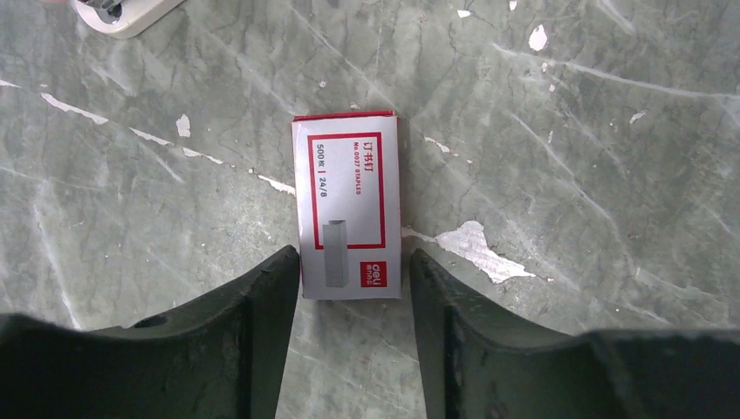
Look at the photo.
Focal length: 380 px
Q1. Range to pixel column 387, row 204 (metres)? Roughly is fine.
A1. ~0.14m

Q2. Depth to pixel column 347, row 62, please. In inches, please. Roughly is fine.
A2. ~6in

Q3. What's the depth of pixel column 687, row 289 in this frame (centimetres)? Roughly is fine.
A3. ~15cm

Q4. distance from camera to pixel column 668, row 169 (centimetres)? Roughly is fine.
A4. ~14cm

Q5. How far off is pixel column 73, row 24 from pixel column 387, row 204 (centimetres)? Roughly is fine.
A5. ~15cm

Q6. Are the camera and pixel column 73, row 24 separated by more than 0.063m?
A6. yes

